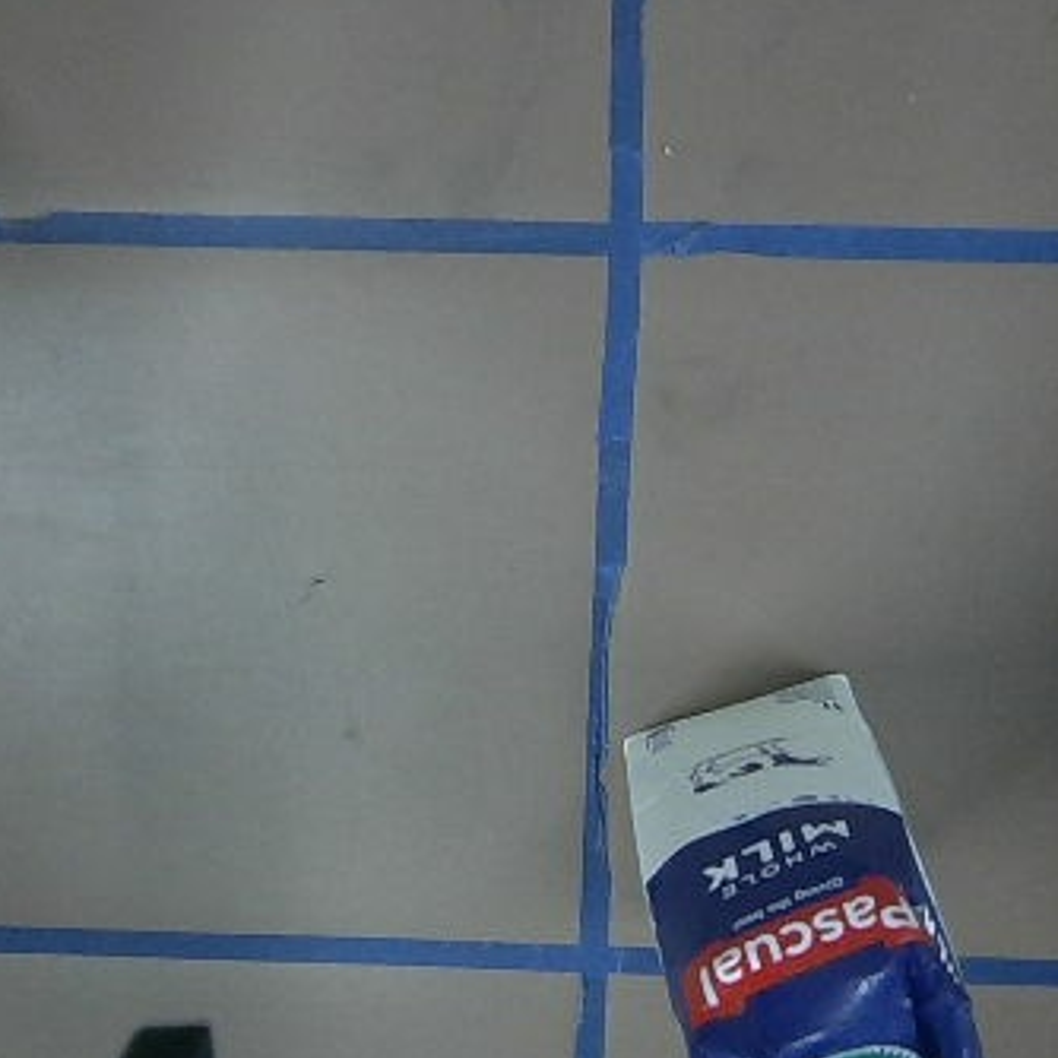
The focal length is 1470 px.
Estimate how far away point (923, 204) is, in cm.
43.5
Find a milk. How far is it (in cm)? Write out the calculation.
Location: (822, 977)
Opposite edges: (686, 1047), (957, 969)
Apparent span = sqrt((957 - 686)**2 + (1047 - 969)**2) = 282 px
True span ~ 5.8 cm
Distance from the camera = focal length * true span / apparent span = 1470 * 5.8 / 282 = 30.2 cm
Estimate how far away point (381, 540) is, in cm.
46.2
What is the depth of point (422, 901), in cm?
49.1
